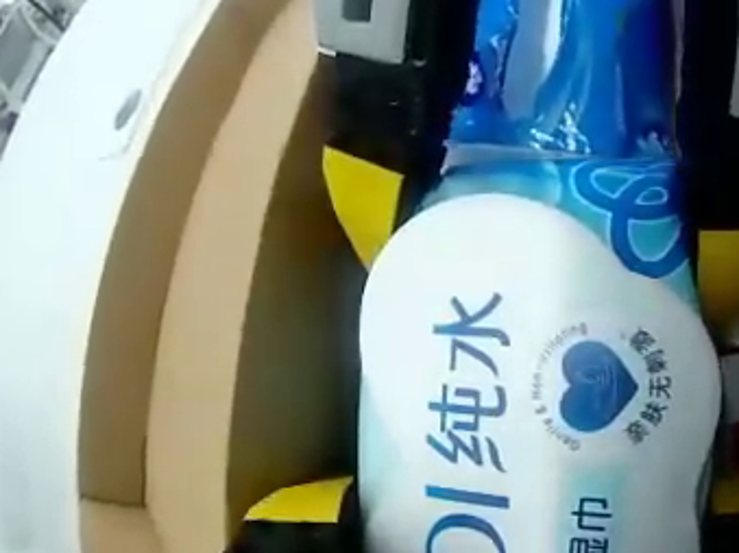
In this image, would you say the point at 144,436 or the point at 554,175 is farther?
the point at 144,436

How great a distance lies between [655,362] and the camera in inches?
2.83

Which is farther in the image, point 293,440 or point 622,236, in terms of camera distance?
point 293,440

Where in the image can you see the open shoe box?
[199,321]

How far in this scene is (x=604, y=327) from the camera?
0.08 m

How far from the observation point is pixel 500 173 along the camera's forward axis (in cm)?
10.5

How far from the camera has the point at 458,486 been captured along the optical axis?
0.276ft

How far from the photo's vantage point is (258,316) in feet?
0.36

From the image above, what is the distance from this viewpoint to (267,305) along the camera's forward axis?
11.1cm

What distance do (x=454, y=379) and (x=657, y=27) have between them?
149mm

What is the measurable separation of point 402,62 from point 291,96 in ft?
0.18

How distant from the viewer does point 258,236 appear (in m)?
0.11

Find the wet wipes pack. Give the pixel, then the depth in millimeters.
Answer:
(535, 425), 79 millimeters

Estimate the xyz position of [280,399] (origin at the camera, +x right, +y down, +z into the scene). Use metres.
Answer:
(-0.024, 0.030, 0.113)

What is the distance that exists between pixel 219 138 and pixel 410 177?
7.64 inches

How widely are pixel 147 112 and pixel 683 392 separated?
40.5 cm

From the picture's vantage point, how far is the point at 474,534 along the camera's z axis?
0.263ft

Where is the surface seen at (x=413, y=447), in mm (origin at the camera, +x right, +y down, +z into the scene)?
(8, 35, 91)

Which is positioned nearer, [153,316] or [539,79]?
[539,79]
